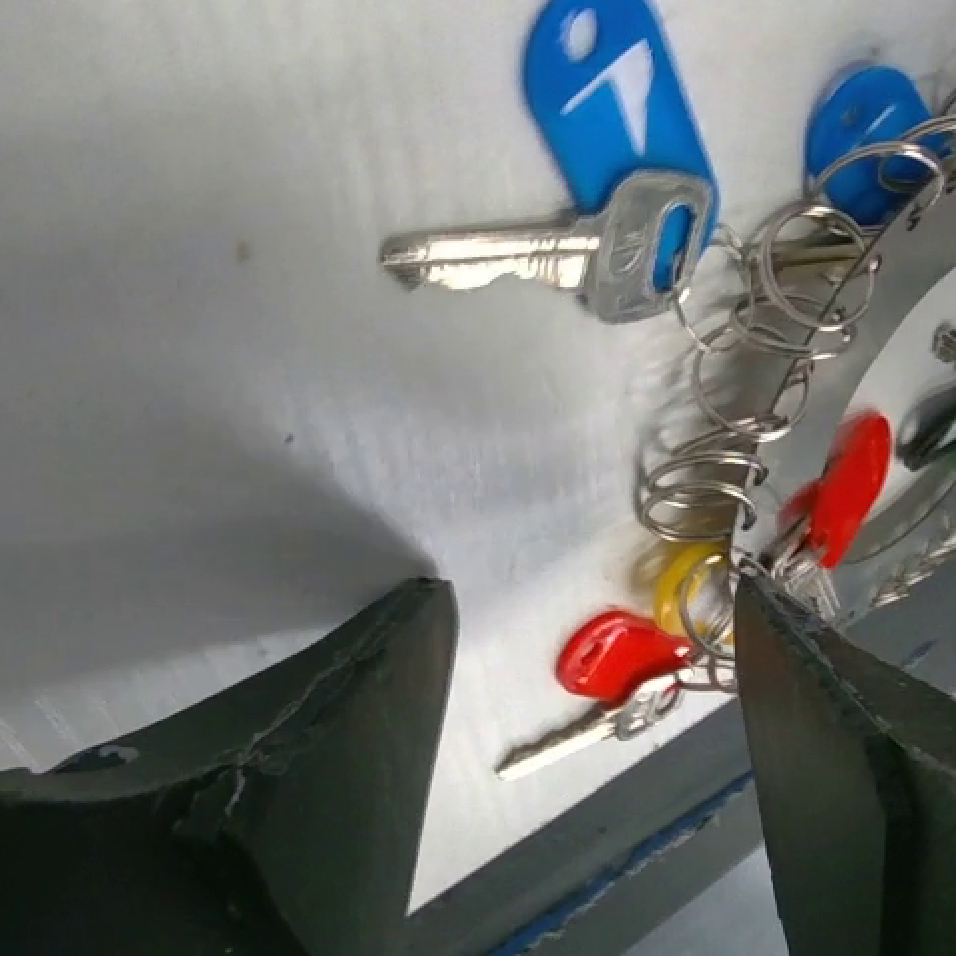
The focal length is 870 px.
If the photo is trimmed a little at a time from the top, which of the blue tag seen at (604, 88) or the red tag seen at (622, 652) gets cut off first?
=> The blue tag
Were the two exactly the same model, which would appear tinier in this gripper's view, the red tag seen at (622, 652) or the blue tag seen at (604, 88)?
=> The red tag
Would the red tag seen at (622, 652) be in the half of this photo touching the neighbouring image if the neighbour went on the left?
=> No
